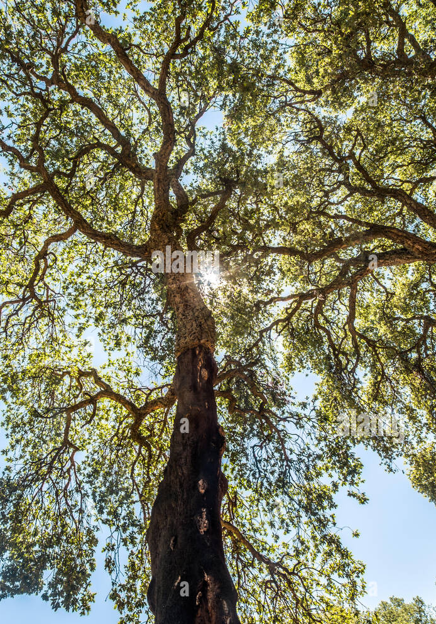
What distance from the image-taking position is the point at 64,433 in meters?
7.05

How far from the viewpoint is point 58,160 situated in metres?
8.27

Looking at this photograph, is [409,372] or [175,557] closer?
[175,557]

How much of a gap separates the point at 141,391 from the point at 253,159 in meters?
6.23

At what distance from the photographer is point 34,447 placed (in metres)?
7.58

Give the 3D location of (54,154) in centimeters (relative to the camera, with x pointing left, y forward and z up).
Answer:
(404, 819, 392)

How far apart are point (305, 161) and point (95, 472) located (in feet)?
30.1

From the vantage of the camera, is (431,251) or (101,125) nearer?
(431,251)

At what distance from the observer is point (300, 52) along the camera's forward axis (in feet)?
28.2

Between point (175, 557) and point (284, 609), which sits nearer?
point (175, 557)

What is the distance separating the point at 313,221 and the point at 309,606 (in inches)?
306

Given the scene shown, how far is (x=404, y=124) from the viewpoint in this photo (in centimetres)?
964

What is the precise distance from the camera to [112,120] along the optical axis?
28.7 ft

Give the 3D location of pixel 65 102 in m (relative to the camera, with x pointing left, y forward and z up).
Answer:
(3.80, 8.19, 5.24)

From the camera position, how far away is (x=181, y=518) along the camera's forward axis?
155 inches

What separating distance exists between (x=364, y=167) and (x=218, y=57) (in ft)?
14.8

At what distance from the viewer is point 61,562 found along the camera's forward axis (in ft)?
22.2

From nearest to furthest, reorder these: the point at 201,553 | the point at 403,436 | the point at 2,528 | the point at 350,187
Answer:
1. the point at 201,553
2. the point at 2,528
3. the point at 350,187
4. the point at 403,436

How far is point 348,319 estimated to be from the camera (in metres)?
8.84

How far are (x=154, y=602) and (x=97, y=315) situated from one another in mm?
6340

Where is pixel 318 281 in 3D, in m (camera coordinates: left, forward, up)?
(-2.75, 10.09, 0.90)

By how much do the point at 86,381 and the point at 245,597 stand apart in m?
5.39

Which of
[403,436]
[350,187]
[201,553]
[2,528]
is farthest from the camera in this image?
[403,436]
